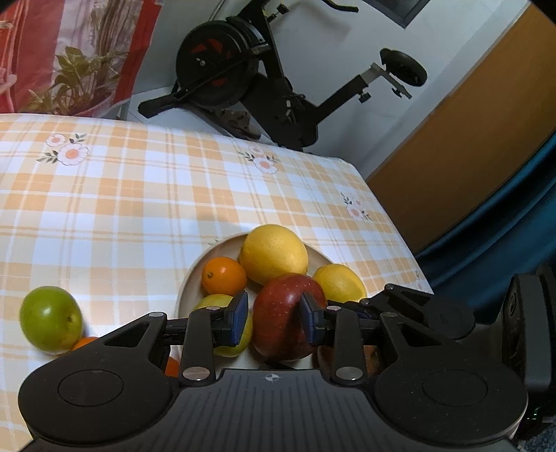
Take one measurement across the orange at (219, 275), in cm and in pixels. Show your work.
True size ≈ 3.4 cm
Endpoints: (202, 274), (246, 278)
Size in the image = √((246 − 202)² + (278 − 274)²) = 44 px
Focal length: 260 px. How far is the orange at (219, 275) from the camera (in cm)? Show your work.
Distance = focal length × true size / size in the image = 260 × 3.4 / 44 = 20.1 cm
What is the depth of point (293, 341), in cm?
15.0
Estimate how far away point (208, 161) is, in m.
0.318
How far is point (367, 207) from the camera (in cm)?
46.0
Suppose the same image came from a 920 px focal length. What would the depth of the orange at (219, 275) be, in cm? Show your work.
Distance = focal length × true size / size in the image = 920 × 3.4 / 44 = 71.1 cm
